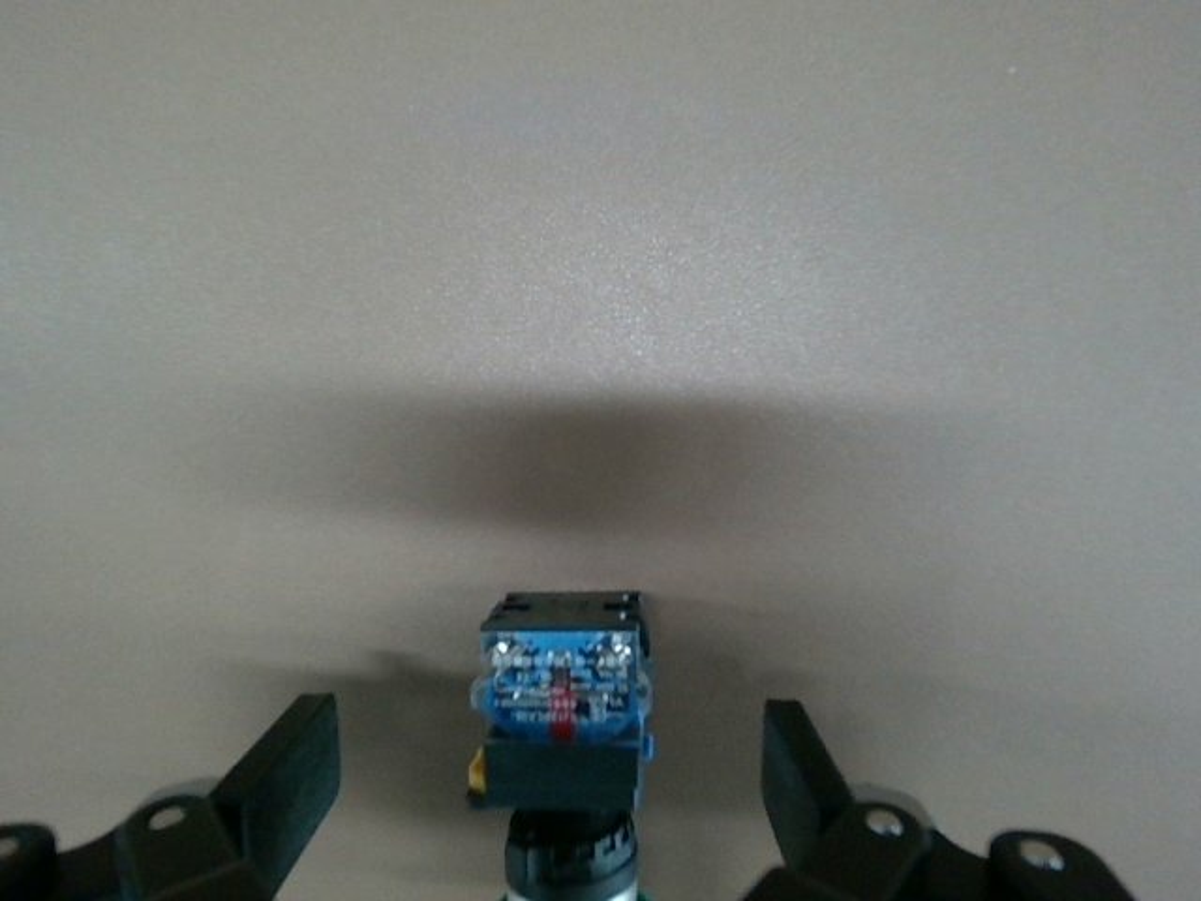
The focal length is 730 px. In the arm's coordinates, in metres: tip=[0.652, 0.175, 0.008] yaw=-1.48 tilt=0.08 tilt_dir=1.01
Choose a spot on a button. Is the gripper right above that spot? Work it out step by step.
Button: pixel (560, 704)
Where the gripper would land: (557, 717)
Gap right in the image ≈ 0.002 m
Gap up in the image ≈ 0.011 m
Image right, in the arm's axes = (cos(yaw), sin(yaw)) = (cos(-1.48), sin(-1.48)) = (0.091, -0.996)
Image up, in the arm's axes = (-sin(yaw), cos(yaw)) = (0.996, 0.091)
Move = gap right × image right + gap up × image up = 0.002 × (0.091, -0.996) + 0.011 × (0.996, 0.091) = (0.011, -0.001) m
Goal = tip + move = (0.652, 0.175) + (0.011, -0.001) = (0.663, 0.174) m
Distance to move = √(0.011² + (-0.001)²) = 0.011 m
Lined up (within 0.02 m)? 0.011 < 0.02, so yes
